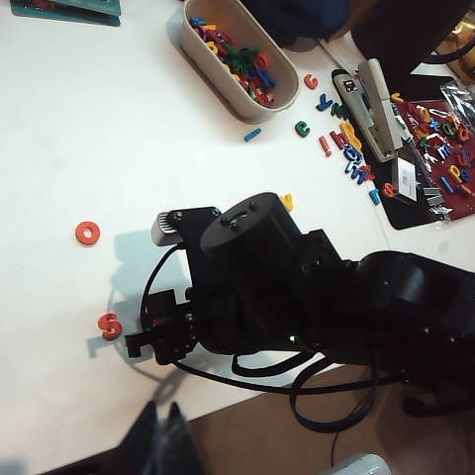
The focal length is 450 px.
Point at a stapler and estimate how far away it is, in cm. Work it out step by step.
Position in the image: (365, 96)
Edge pixels: (359, 80), (389, 159)
Span in pixels = √((389 − 359)² + (159 − 80)²) = 85 px
True span ≈ 13.8 cm
Distance = focal length × true span / span in pixels = 450 × 13.8 / 85 = 73.1 cm
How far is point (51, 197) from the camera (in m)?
0.461
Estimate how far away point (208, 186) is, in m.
0.556
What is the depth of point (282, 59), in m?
0.629
